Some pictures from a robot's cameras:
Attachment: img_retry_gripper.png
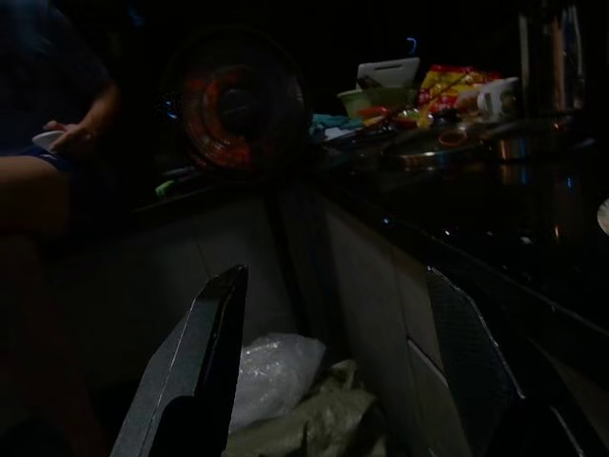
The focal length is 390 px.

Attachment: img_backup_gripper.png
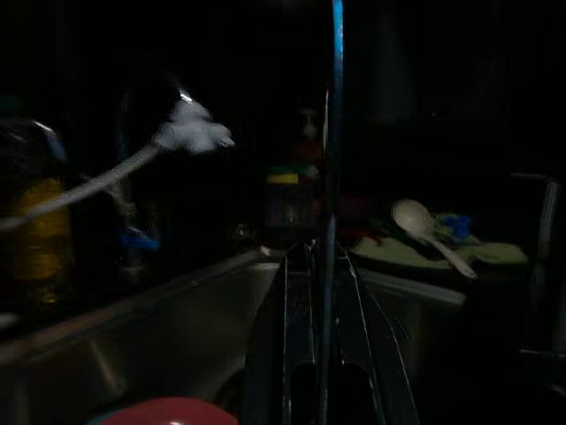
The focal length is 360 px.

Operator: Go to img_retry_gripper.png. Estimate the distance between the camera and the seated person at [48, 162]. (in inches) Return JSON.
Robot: {"value_in": 31.1}
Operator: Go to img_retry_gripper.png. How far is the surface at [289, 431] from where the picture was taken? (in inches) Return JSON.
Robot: {"value_in": 29.0}
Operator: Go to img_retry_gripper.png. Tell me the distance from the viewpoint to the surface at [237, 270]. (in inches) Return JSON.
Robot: {"value_in": 4.0}
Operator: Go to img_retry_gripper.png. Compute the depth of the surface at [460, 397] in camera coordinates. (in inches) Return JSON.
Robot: {"value_in": 3.5}
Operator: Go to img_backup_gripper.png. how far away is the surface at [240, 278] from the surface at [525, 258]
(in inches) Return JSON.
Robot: {"value_in": 18.6}
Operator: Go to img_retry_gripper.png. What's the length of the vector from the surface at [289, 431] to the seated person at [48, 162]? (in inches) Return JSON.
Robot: {"value_in": 28.6}
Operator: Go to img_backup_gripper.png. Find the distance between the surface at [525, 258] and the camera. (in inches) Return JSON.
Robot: {"value_in": 22.6}
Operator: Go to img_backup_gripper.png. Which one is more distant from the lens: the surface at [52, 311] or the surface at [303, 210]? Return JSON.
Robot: {"value": "surface at [303, 210]"}
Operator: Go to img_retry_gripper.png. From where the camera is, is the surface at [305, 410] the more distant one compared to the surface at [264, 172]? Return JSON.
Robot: {"value": false}
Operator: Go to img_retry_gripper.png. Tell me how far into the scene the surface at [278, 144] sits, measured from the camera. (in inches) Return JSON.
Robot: {"value_in": 35.9}
